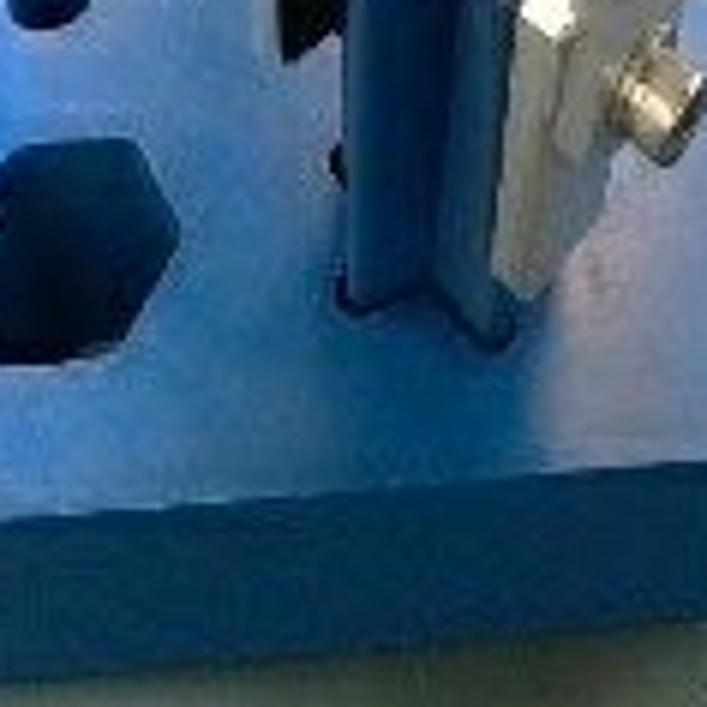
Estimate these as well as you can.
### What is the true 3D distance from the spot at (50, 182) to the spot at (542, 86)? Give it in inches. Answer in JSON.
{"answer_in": 4.2}

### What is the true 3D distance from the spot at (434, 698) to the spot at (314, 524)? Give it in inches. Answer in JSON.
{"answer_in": 1.9}

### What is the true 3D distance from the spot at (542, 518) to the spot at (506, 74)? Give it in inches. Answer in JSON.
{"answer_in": 2.3}

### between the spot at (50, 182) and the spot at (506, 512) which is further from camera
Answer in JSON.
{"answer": "spot at (50, 182)"}

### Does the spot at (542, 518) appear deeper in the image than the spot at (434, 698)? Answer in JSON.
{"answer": false}

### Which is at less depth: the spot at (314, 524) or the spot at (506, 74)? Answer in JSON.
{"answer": "spot at (506, 74)"}

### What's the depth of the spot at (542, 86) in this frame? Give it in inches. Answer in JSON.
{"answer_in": 4.5}

